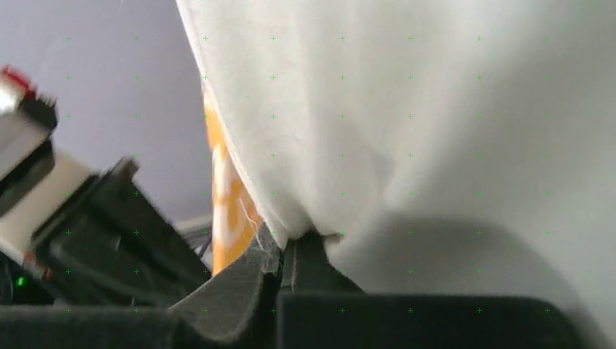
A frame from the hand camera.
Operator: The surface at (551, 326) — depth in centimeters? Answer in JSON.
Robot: {"value_cm": 3.4}
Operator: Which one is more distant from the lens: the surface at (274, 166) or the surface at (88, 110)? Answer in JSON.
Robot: {"value": "surface at (88, 110)"}
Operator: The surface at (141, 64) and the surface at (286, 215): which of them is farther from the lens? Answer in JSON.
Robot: {"value": "surface at (141, 64)"}
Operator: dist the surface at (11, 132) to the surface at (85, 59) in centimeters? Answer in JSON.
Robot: {"value_cm": 51.7}
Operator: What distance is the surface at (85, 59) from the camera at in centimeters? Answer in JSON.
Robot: {"value_cm": 68.8}
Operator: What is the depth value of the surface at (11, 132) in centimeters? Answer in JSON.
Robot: {"value_cm": 22.4}
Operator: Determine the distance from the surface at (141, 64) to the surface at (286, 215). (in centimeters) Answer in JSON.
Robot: {"value_cm": 67.4}
